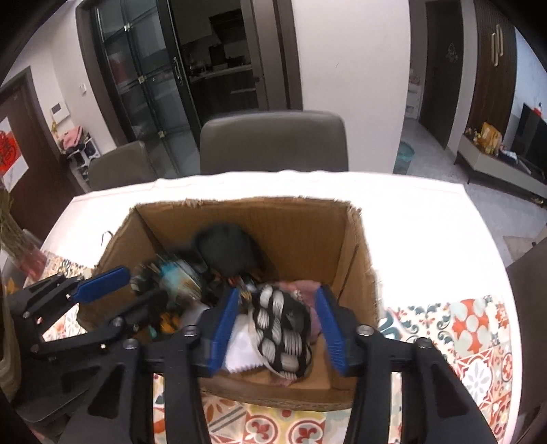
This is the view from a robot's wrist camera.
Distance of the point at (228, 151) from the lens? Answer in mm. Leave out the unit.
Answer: 488
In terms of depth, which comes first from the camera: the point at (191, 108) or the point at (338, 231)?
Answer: point at (338, 231)
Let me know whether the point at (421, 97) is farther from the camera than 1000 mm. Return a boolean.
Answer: True
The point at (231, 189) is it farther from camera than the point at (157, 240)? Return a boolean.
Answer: True
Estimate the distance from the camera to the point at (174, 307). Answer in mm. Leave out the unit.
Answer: 166
